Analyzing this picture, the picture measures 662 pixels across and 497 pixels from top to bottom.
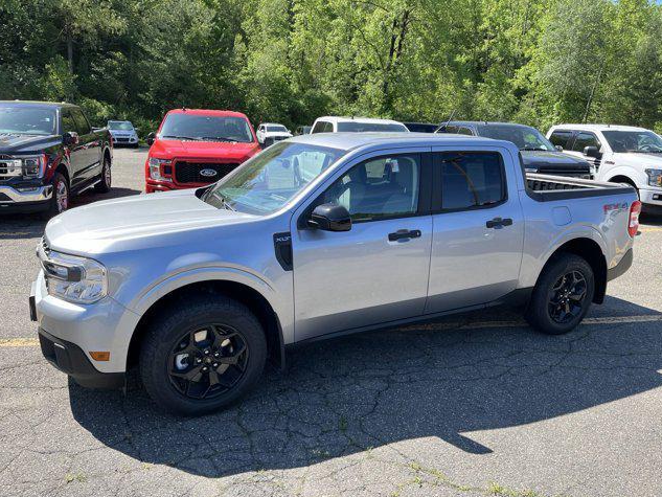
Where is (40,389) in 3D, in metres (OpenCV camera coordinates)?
(-1.98, 0.96, 3.88)

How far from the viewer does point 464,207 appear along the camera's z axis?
14.6ft

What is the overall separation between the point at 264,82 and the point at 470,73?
14711 mm

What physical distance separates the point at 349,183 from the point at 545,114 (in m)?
38.4

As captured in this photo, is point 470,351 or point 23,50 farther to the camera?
point 23,50

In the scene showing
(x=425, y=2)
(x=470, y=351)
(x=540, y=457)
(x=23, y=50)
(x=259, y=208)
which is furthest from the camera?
(x=23, y=50)

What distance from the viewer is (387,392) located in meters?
4.00

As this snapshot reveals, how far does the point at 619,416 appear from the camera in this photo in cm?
382

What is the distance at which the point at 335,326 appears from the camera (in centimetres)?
400

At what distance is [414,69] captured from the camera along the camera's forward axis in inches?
1218

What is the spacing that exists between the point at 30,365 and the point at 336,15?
33.2 meters

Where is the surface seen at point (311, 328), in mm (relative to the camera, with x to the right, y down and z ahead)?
(-136, 543, 3896)

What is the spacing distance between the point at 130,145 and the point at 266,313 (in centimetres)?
2745

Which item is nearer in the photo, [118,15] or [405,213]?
[405,213]

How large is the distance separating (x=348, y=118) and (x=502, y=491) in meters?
11.0

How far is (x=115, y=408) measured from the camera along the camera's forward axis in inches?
145

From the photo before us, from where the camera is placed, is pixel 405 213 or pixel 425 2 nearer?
pixel 405 213

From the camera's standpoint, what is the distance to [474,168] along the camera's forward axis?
14.9ft

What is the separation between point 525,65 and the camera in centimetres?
3894

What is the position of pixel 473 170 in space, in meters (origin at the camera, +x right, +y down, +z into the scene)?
(1.13, -0.63, 4.55)

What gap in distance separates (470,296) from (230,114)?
759 centimetres

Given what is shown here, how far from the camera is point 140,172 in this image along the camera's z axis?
1719 centimetres

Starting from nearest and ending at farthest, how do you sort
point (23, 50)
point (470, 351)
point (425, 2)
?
point (470, 351) < point (425, 2) < point (23, 50)
